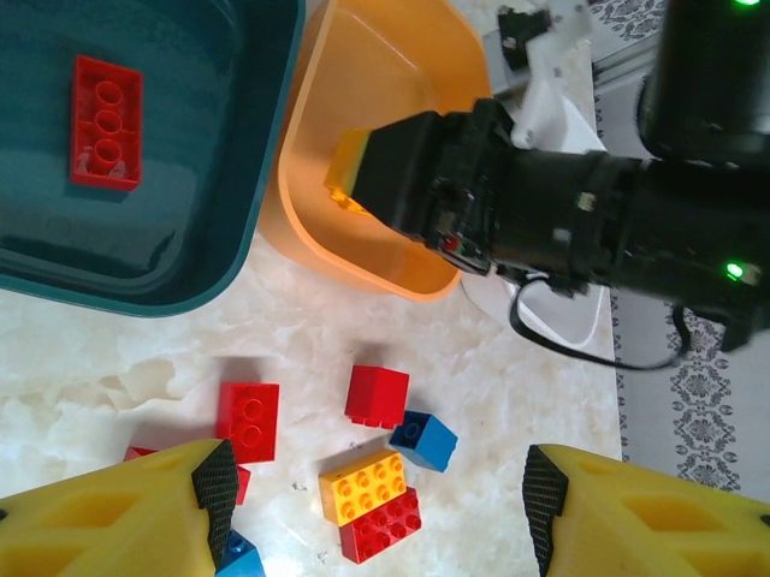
Which side of the blue lego at [424, 439], right or left, should a spoon go if it must sit between the blue lego at [424, 439] and the red lego at [105, 155] in the picture? left
Suppose a coordinate system puts the yellow lego at [354, 489] at a lower x than the red lego at [105, 155]. Toward which image side, right or left, does x increase? left
Flicking between left and right images of a stereo camera here, which would appear to jump more: the blue lego at [424, 439] or the red lego at [105, 155]? the red lego
Viewed upside down, would the red lego at [105, 155] look higher in the photo than the yellow lego at [354, 489]? no
